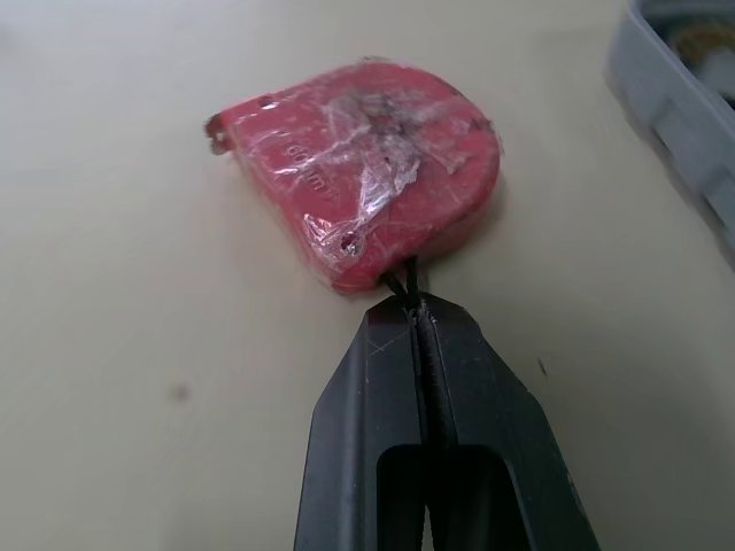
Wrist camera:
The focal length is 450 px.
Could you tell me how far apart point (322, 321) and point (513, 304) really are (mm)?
42 mm
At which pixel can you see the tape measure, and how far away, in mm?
(364, 172), 99 mm
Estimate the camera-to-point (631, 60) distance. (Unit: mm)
130 mm
